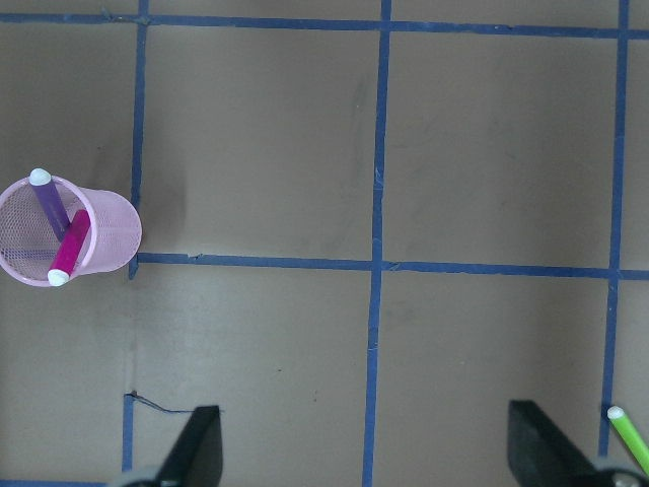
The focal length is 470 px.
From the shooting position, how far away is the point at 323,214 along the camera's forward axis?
18.71 inches

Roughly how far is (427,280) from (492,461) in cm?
19.6

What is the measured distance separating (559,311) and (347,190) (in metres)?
0.246

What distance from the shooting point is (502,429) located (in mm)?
478

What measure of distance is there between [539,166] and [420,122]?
0.419 ft

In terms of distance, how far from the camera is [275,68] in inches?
18.60

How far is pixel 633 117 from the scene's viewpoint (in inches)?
18.47

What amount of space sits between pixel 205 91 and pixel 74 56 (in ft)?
0.452

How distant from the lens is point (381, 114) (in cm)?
47.2

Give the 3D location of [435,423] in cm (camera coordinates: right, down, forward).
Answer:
(11.1, 18.3, 47.9)

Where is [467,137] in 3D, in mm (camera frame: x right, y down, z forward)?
(141, -106, 472)

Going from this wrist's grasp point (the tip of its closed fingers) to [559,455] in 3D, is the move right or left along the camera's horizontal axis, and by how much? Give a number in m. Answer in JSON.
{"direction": "right", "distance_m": 0.044}

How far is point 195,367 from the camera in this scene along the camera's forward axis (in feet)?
1.575

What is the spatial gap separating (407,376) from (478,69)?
0.316 m

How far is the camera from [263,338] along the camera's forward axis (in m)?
0.479

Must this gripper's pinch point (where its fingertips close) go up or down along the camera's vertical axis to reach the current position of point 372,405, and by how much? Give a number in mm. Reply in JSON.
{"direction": "down", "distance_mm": 106}

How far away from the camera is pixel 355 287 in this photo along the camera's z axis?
47.6cm

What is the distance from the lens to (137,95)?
0.475 meters

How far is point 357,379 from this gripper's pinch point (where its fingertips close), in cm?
32.9

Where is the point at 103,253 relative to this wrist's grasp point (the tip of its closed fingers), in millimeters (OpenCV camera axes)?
(-202, -49, 243)

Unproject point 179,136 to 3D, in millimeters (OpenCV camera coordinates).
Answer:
(-148, -108, 475)

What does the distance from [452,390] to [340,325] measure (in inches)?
5.18
